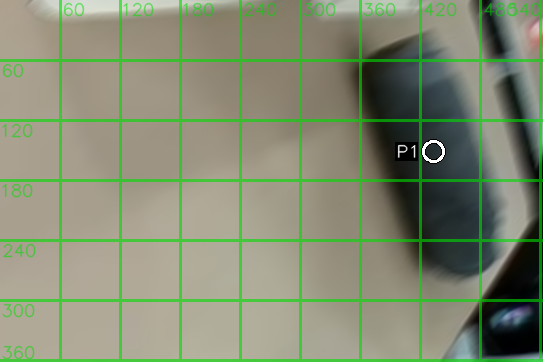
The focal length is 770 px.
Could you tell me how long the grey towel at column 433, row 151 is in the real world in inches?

8.1 inches

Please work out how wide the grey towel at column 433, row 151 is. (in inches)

3.3 inches

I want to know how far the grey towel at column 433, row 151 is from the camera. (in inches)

24.5 inches

